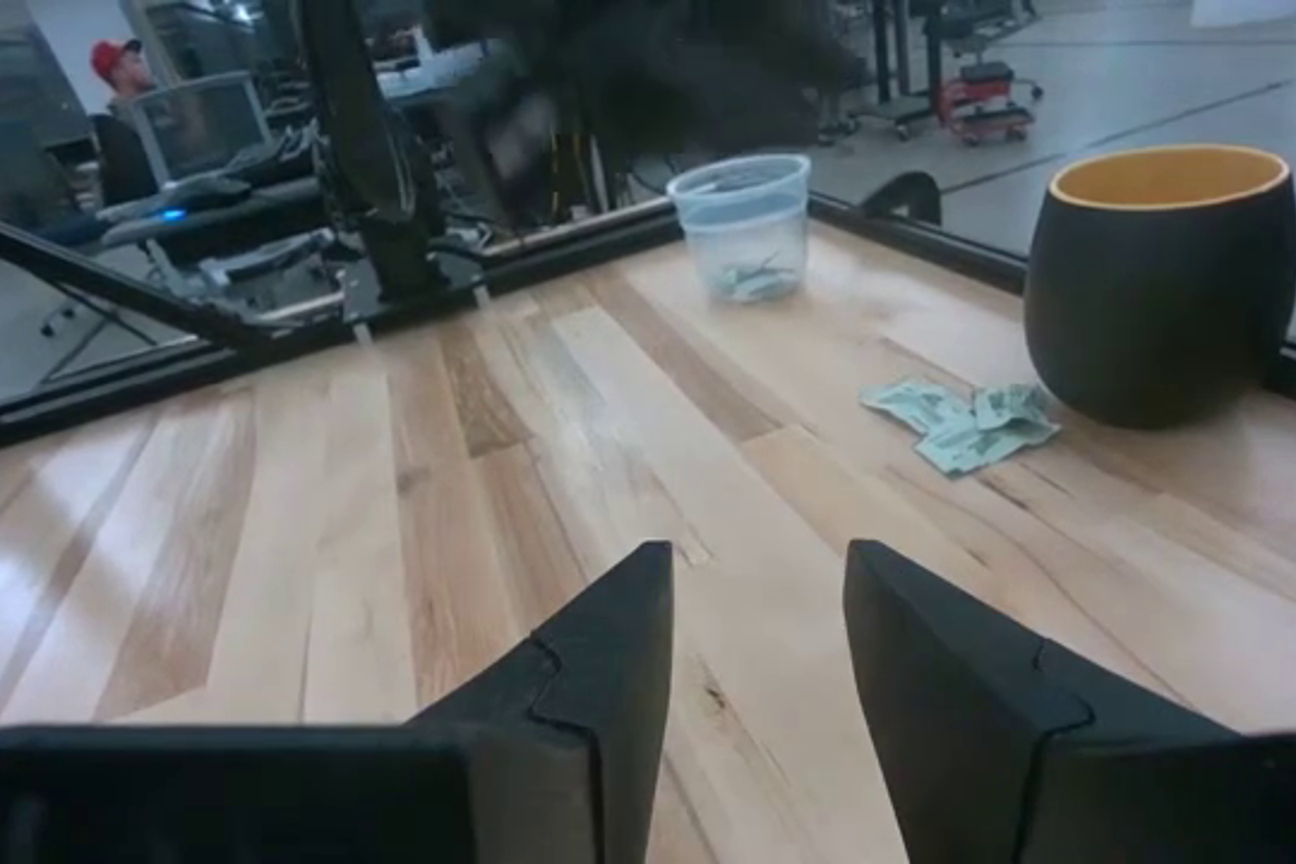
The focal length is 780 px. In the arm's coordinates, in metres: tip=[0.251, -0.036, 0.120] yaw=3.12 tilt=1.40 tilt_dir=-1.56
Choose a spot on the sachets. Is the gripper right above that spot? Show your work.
Sachets: pixel (966, 423)
Where the gripper would land: below the picture
Error right in the picture: about 0.107 m
Error up in the picture: about 0.250 m
Picture right, in the arm's axes = (cos(yaw), sin(yaw)) = (cos(3.12), sin(3.12)) = (-1.000, 0.022)
Picture up, in the arm's axes = (-sin(yaw), cos(yaw)) = (-0.022, -1.000)
Move = error right * picture right + error up * picture up = 0.107 * (-1.000, 0.022) + 0.250 * (-0.022, -1.000) = (-0.113, -0.248) m
Target = tip + move = (0.251, -0.036) + (-0.113, -0.248) = (0.138, -0.284) m
Length of the move = sqrt((-0.113)^2 + (-0.248)^2) = 0.273 m
Lined up (within 0.02 m)? 0.273 >= 0.02, so no
